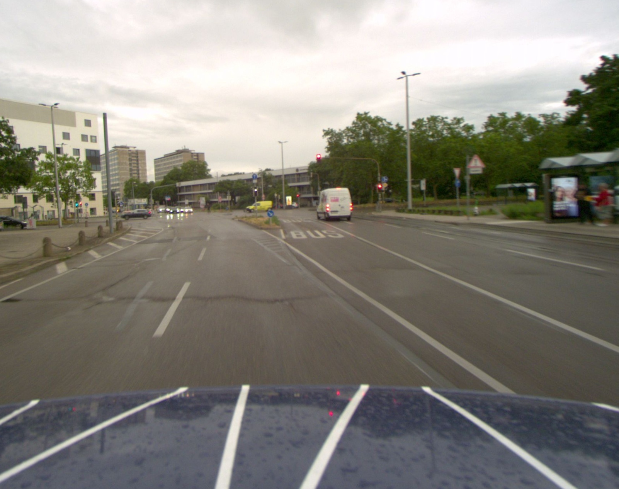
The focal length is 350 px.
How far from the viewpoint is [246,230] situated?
2149 cm

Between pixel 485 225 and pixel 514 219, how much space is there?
2.56m

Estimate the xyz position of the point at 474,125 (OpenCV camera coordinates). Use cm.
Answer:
(2573, -1954, 6128)

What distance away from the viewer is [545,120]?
67.2 meters

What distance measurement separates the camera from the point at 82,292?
6.82 meters

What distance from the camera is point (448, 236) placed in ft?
56.7

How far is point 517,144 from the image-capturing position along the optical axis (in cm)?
6332

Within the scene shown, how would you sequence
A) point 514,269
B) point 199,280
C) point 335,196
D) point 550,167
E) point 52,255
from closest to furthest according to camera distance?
1. point 199,280
2. point 514,269
3. point 52,255
4. point 550,167
5. point 335,196

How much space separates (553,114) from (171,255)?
77.1m

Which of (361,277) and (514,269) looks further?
(514,269)

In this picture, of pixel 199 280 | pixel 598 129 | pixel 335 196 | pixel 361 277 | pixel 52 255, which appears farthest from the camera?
pixel 598 129

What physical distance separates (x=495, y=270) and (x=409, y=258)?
228 cm

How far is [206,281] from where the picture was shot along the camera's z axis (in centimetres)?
760

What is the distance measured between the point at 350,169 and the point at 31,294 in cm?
5186

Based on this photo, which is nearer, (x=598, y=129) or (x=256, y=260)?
(x=256, y=260)

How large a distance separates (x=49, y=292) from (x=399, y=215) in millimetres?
29833

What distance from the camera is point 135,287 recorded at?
7164 millimetres

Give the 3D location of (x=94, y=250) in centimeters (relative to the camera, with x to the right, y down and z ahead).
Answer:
(-941, 33, 1391)

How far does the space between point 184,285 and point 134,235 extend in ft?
55.4

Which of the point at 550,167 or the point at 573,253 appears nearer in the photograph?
the point at 573,253

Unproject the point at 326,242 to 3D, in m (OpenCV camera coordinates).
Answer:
(0.49, -0.11, 14.61)

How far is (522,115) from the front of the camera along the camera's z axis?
81717 mm

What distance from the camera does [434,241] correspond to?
15326 mm
